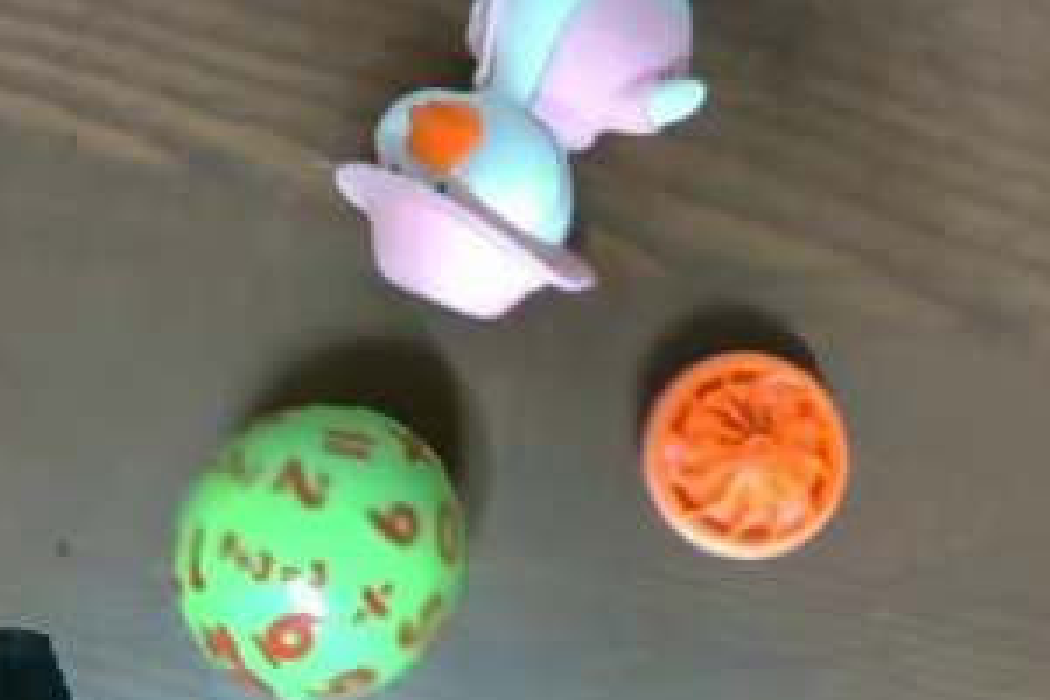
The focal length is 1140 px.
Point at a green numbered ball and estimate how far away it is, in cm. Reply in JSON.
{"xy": [320, 523], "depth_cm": 23.2}
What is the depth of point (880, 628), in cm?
30.8
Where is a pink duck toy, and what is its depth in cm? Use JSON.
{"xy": [575, 33], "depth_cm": 27.1}
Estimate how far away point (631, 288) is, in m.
0.313
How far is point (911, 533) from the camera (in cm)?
31.3
